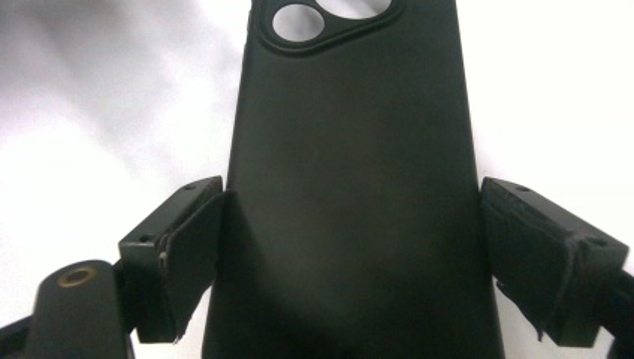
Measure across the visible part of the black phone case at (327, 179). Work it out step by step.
True span ≈ 7.3 cm
Edge pixels: (228, 179), (476, 179)
Span in pixels = 476 - 228 = 248 px
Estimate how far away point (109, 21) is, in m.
0.159
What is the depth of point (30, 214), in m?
0.131
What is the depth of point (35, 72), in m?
0.151
